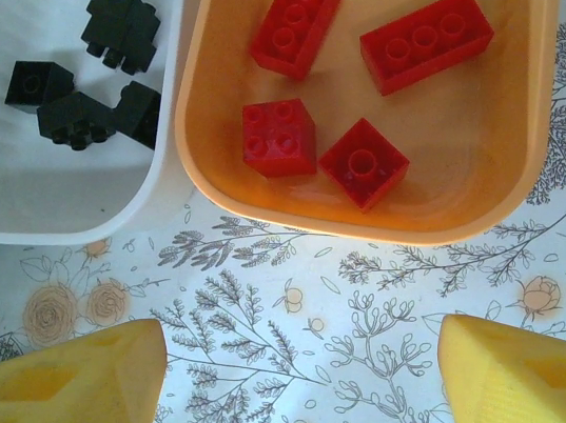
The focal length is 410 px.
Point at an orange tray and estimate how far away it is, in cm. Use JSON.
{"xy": [470, 126], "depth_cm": 22.9}
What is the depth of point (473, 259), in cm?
21.9
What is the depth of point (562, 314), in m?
0.206
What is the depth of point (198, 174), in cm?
18.9
